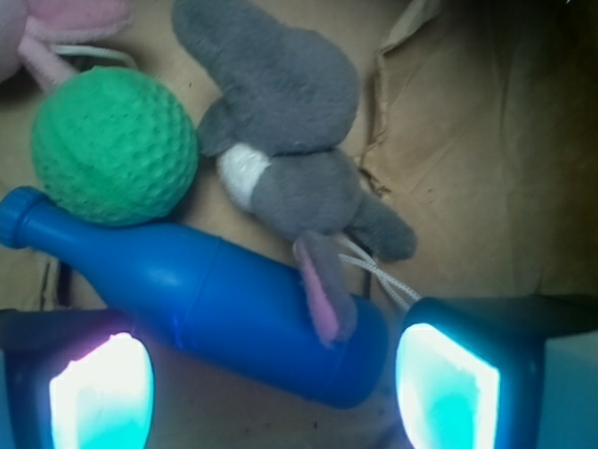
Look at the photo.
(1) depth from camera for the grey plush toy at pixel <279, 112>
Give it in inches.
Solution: 3.3 inches
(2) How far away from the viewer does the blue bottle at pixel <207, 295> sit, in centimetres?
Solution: 8.4 centimetres
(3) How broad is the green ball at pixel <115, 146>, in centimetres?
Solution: 4.1 centimetres
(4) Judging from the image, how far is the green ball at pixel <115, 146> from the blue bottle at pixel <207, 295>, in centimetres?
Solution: 4.1 centimetres
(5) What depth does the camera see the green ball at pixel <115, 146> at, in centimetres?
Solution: 7.6 centimetres
